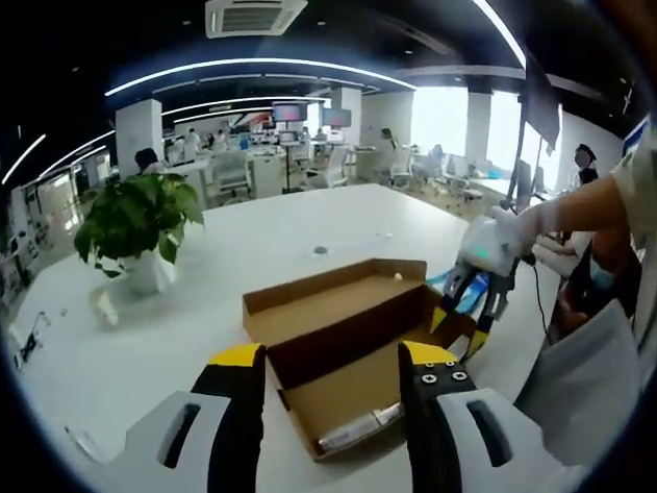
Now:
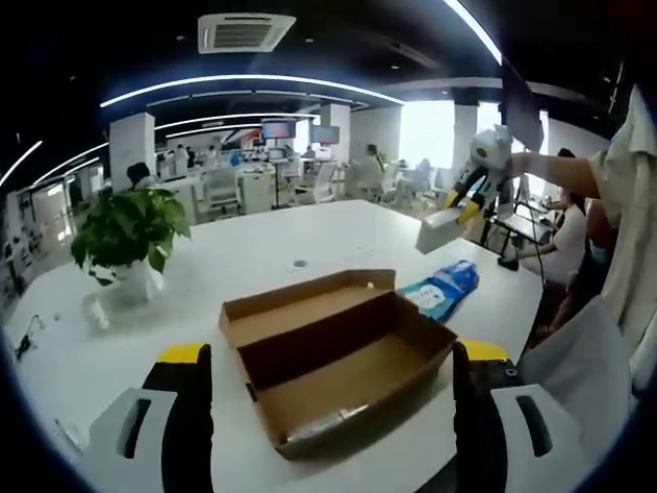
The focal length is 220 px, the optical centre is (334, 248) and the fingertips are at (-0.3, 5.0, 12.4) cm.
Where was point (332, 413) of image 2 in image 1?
[366, 415]
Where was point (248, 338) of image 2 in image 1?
[273, 333]
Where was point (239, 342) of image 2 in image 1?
[264, 337]
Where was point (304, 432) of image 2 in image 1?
[338, 436]
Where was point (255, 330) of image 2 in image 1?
[279, 325]
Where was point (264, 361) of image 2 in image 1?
[291, 357]
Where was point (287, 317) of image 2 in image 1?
[313, 310]
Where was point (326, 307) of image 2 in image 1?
[355, 301]
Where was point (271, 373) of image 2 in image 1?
[298, 372]
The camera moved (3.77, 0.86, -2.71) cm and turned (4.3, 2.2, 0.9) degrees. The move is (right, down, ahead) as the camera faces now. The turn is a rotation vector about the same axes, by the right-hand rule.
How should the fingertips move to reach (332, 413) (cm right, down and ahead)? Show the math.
Match in image 1: (366, 415)
Lens distortion: too large to triangulate
Depth by eye: about 25.0 cm
Right of the camera: about -0.2 cm
Down from the camera: about 23.7 cm
From the fingertips = (right, down, depth) - fingertips = (-0.2, 23.7, 25.0) - (-0.3, 5.0, 12.4) = (0.1, 18.7, 12.6) cm
Between the fingers? no
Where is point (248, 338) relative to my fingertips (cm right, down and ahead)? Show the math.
Match in image 1: (273, 333)
Lens distortion: too large to triangulate
Depth by eye: about 28.6 cm
Right of the camera: about -12.6 cm
Down from the camera: about 13.1 cm
From the fingertips = (right, down, depth) - fingertips = (-12.6, 13.1, 28.6) - (-0.3, 5.0, 12.4) = (-12.3, 8.1, 16.2) cm
Between the fingers? no
